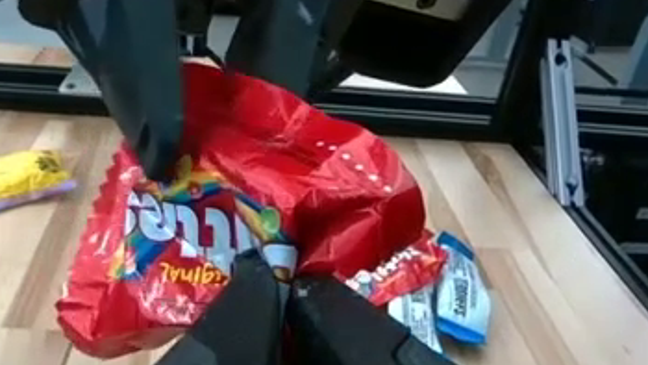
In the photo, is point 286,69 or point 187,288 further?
point 286,69

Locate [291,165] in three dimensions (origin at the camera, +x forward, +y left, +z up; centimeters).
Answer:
(10.2, 0.6, 0.3)

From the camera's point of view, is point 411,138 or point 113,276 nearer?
point 113,276

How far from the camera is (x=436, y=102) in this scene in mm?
644

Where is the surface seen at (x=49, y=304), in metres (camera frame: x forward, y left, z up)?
(0.337, 0.164, -0.073)

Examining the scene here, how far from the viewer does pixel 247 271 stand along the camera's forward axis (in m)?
0.097

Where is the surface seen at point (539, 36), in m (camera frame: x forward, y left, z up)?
(0.577, -0.191, 0.132)

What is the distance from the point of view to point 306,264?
0.306 feet

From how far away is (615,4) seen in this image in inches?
119.79

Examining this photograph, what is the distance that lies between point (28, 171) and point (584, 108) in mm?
558

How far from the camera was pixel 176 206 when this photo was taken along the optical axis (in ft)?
0.345

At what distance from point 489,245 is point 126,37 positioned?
0.397m

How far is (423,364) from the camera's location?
0.228 feet

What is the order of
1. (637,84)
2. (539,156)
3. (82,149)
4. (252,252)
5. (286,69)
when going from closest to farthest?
(252,252) → (286,69) → (82,149) → (539,156) → (637,84)

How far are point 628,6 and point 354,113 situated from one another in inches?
109.19

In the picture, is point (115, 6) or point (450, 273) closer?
point (115, 6)

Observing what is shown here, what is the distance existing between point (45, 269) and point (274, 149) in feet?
1.031

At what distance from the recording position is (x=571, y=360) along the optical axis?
37.7 centimetres

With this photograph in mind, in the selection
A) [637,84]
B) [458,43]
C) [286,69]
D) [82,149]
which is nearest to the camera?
[286,69]

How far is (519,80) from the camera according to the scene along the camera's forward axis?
1.966ft

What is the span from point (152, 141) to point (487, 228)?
1.364 ft

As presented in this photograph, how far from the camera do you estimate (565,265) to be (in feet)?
1.511

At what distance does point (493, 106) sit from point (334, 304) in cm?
59.5
